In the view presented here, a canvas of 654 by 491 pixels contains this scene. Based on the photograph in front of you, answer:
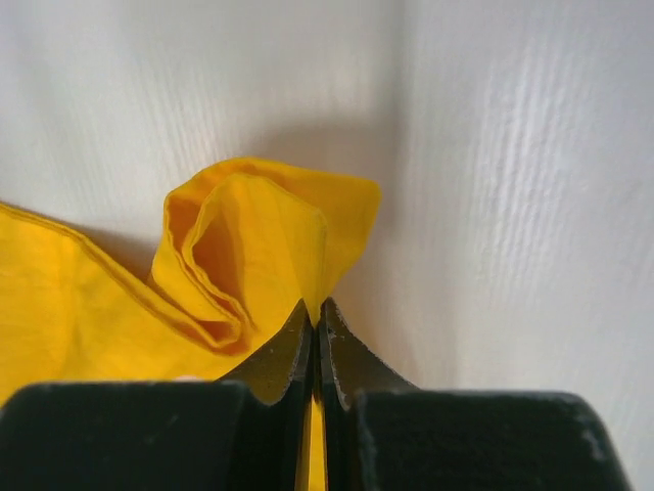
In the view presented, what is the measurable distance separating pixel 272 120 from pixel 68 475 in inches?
5.58

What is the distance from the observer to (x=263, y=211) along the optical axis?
159mm

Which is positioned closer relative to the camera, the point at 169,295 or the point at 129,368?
the point at 169,295

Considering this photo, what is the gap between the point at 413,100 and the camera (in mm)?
141

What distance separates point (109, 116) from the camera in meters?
0.168

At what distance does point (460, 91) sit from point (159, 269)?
149 millimetres

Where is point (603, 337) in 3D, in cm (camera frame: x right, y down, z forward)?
(11.8, 3.8, 16.9)

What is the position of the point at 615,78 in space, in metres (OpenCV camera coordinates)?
(0.091, -0.054, 0.125)

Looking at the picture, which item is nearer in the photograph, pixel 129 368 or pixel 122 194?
pixel 122 194

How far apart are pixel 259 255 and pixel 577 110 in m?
0.128

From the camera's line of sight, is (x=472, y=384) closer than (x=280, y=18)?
No

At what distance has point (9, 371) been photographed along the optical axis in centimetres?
24.4

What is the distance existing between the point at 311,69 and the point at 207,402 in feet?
0.441

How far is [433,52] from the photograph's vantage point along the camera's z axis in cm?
13.2

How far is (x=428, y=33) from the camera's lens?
130 mm

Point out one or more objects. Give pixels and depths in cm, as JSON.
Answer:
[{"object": "mat", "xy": [246, 246], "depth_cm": 17.0}]

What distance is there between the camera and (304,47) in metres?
0.140

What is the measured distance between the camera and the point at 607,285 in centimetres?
15.8
